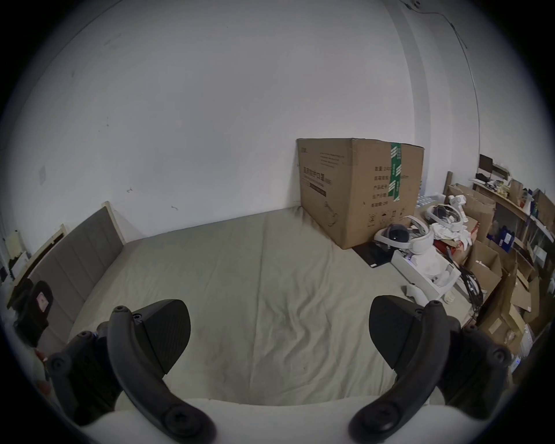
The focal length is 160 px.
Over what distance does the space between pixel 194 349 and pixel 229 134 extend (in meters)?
1.101

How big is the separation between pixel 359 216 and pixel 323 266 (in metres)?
0.270

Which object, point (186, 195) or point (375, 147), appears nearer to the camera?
point (375, 147)

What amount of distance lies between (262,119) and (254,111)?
7.9 cm

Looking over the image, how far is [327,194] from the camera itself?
0.805 meters

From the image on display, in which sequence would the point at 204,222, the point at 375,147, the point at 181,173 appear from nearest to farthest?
the point at 375,147, the point at 181,173, the point at 204,222

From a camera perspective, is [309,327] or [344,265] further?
[344,265]

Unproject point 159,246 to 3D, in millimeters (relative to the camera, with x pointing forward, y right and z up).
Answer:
(901, -779, -157)

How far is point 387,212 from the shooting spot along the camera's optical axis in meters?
0.695

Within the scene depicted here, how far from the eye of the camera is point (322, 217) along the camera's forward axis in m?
0.911

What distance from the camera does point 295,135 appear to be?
1.026 metres

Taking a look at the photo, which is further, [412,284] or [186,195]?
[186,195]

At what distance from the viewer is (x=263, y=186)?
113.5 centimetres

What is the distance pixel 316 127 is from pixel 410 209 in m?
0.826

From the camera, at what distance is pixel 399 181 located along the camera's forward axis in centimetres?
63.3

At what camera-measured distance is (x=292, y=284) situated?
0.581m

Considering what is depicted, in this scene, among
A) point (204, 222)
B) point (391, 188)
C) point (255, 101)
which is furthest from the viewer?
point (204, 222)

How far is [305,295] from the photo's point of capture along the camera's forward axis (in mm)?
528

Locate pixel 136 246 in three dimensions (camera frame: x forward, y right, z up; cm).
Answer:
(91.6, -104.0, -17.8)

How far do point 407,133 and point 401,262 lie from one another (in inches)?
59.55

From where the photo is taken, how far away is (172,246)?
88.5 cm

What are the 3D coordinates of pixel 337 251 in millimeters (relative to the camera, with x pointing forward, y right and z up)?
(722, 281, -135)

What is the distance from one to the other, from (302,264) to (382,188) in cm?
48.9
